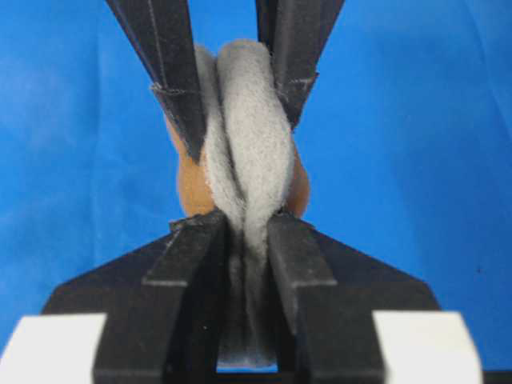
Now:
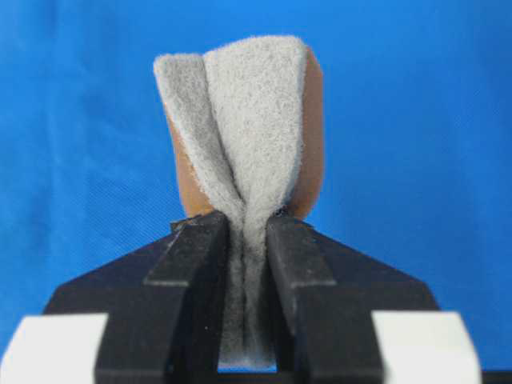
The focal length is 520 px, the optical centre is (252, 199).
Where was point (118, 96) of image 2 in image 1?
[140, 169]
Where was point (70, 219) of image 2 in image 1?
hidden
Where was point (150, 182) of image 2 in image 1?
hidden
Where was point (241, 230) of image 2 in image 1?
moved
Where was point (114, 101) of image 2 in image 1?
[137, 173]
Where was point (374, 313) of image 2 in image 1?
on the gripper
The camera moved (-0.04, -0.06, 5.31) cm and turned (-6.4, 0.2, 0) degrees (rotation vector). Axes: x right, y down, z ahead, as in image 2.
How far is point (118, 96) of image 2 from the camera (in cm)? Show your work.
Same point in image 1: (140, 169)
Lens distortion: small
With the camera's turn undone = (140, 169) rotated by (6.4, -0.2, 0) degrees = (137, 110)
Disparity in x = 137 - 118 = 19 px
Pixels from centre = 137 - 252 = -115 px
Depth = (focal length * move right - pixels from centre * move ahead) / disparity = (520 * (-0.04) - (-115) * 5.31) / 19 = (-20.8 - (-610.65)) / 19 = 589.85 / 19 = 31.0 cm
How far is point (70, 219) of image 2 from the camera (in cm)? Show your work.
Same point in image 1: hidden, so can't triangulate
Depth: about 28.0 cm
